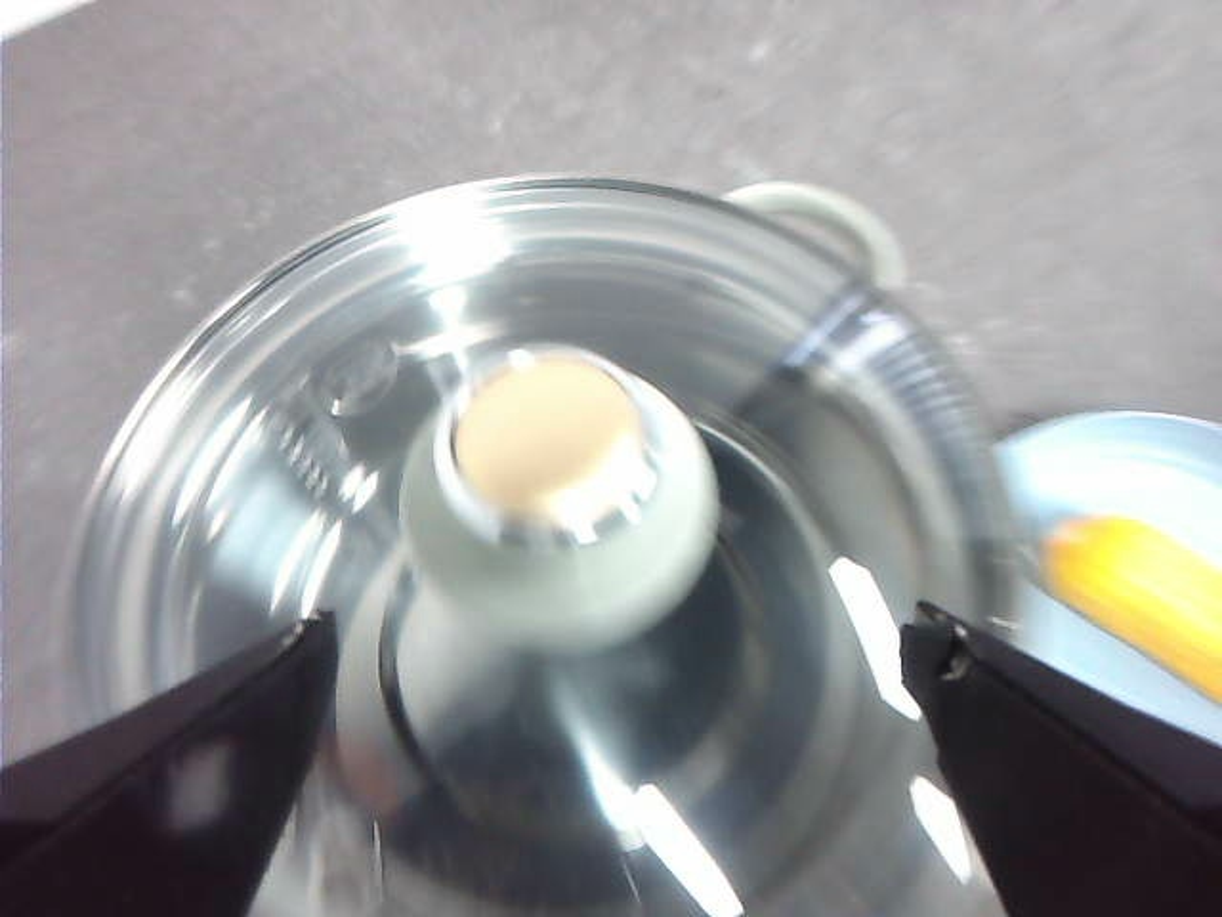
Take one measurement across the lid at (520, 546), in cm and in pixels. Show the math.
Actual size ≈ 24.6 cm
Endpoints: (83, 545), (1007, 549)
Apparent size = √((1007 − 83)² + (549 − 545)²) = 924 px
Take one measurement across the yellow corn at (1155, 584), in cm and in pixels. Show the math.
Actual size ≈ 4.4 cm
Endpoints: (1121, 639), (1182, 544)
Apparent size = √((1182 − 1121)² + (639 − 544)²) = 113 px
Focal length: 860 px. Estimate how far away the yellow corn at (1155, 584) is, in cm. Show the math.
Depth = focal length × actual size ÷ apparent size = 860 × 4.4 ÷ 113 = 33.5 cm
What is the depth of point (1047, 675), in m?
0.105
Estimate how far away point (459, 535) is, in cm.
17.8
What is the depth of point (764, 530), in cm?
31.0
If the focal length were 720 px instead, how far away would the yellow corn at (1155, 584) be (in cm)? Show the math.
Depth = focal length × actual size ÷ apparent size = 720 × 4.4 ÷ 113 = 28.0 cm
